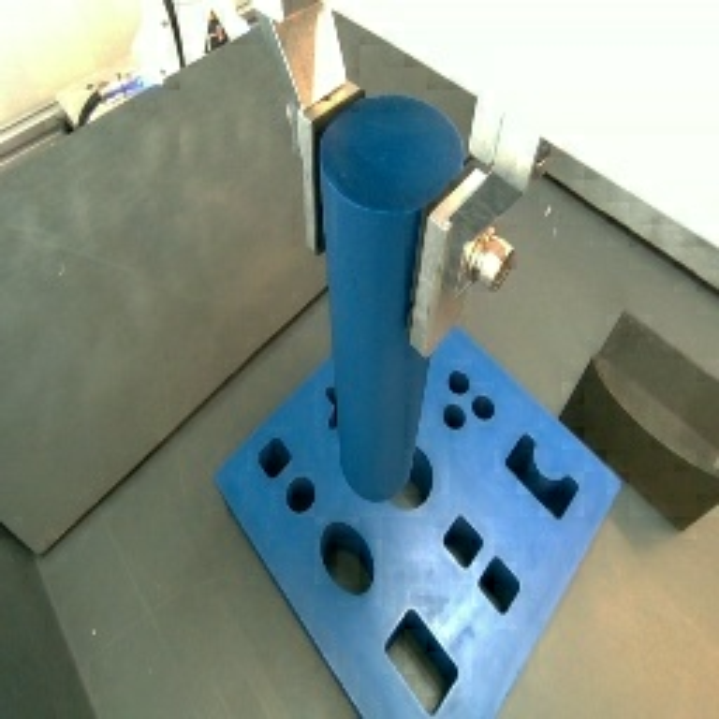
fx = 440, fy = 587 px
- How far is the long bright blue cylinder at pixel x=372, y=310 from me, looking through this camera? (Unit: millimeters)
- about 131 millimeters
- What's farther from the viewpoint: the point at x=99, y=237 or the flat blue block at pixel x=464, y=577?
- the point at x=99, y=237
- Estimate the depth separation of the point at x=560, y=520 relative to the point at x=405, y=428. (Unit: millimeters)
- about 146 millimeters
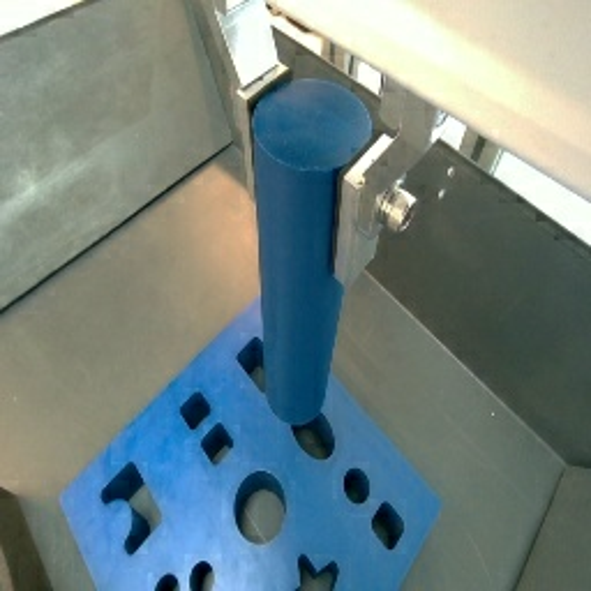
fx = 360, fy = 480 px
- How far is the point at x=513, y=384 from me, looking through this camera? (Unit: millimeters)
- about 367 millimeters
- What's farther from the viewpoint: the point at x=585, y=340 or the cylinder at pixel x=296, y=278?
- the point at x=585, y=340
